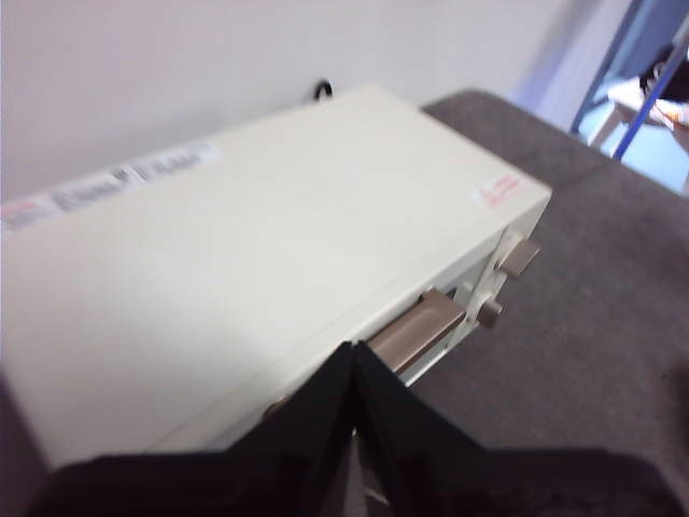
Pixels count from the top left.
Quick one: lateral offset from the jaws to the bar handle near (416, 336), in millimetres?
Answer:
36 mm to the right
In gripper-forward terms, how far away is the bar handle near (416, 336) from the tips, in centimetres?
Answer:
about 15 cm
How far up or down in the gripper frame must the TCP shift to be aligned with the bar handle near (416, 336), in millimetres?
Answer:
72 mm down
